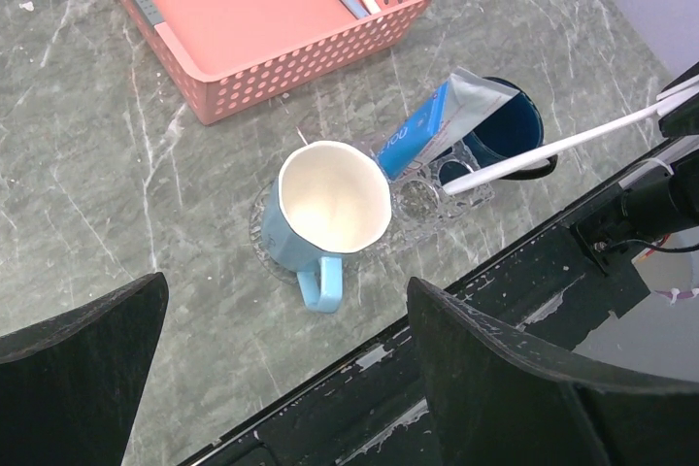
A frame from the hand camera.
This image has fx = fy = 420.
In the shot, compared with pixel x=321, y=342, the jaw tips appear higher.
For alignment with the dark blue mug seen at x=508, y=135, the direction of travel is right.
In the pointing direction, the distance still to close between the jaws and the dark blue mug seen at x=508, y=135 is 10.8 inches.
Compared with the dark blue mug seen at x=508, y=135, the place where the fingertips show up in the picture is lower.
